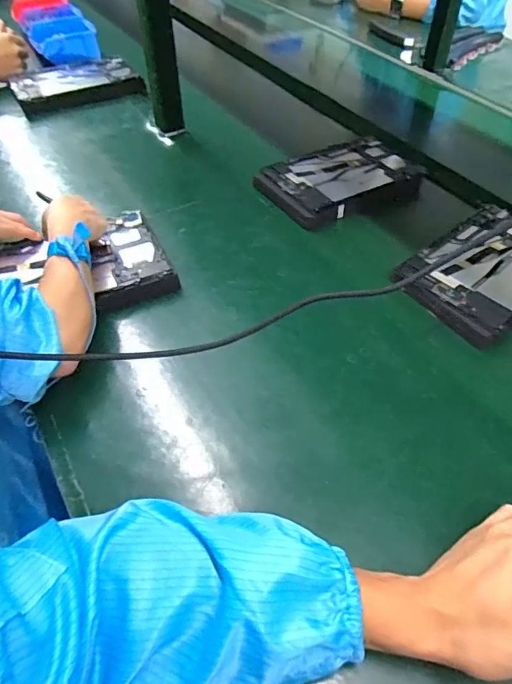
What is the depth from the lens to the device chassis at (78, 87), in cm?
102.3
